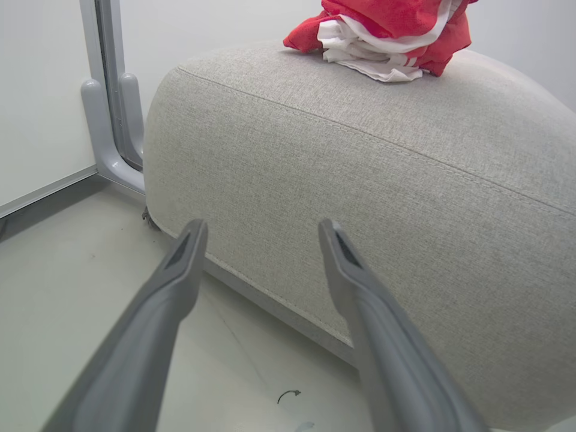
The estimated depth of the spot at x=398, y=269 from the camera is 26.0 centimeters.
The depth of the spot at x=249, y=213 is 31.5 centimeters.
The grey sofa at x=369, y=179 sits 24.7 centimeters from the camera.
